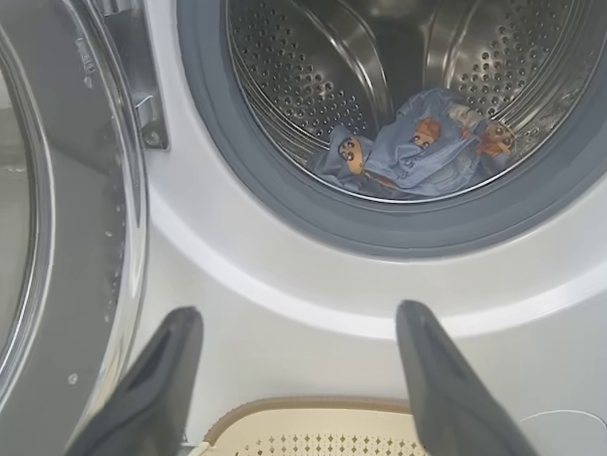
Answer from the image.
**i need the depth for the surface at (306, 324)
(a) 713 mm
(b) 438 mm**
b

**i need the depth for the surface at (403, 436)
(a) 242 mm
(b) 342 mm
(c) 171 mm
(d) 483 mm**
d

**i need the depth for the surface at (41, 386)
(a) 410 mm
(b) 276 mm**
b

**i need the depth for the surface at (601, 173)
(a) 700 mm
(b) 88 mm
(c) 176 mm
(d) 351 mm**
d

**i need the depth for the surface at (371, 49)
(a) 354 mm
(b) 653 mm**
b

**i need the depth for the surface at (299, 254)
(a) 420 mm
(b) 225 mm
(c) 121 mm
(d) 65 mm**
a

